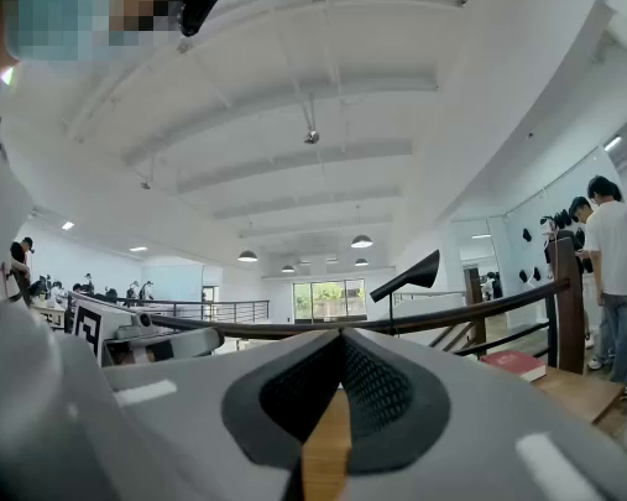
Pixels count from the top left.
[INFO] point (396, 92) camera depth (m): 1.8
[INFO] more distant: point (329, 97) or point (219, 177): point (219, 177)
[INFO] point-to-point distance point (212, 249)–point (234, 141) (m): 3.9
